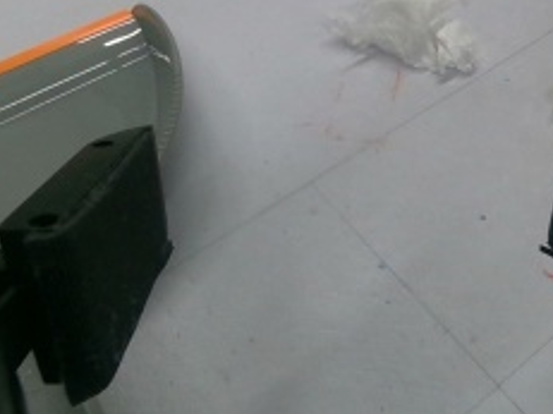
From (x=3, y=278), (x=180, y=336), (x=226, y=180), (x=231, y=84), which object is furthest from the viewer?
(x=231, y=84)

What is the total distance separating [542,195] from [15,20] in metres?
0.259

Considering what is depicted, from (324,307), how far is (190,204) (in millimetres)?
65

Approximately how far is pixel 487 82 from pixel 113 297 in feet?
0.591

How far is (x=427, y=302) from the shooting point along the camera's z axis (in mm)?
161

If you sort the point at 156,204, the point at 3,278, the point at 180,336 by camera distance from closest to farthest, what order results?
the point at 3,278
the point at 156,204
the point at 180,336

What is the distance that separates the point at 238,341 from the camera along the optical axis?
0.165 m

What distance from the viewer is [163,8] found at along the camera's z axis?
0.264m

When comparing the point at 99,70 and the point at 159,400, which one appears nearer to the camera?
the point at 159,400

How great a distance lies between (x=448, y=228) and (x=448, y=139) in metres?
0.040

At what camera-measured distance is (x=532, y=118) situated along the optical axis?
19.5 centimetres

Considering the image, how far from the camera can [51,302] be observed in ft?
0.247

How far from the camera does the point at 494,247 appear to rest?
16.8 centimetres

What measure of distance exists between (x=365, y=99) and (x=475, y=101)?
0.146ft

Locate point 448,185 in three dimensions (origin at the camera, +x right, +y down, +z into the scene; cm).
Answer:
(6.3, -0.8, 18.4)

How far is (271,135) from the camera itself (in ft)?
0.687

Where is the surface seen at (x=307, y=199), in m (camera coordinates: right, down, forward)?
(0.012, -0.003, 0.190)

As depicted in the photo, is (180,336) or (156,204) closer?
(156,204)

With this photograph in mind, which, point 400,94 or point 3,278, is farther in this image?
point 400,94

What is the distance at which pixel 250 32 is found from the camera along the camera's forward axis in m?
0.246

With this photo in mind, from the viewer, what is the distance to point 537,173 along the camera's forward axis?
0.593ft

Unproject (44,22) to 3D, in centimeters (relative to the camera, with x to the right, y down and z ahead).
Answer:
(-11.4, -9.1, 26.8)

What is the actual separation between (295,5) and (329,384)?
0.591ft
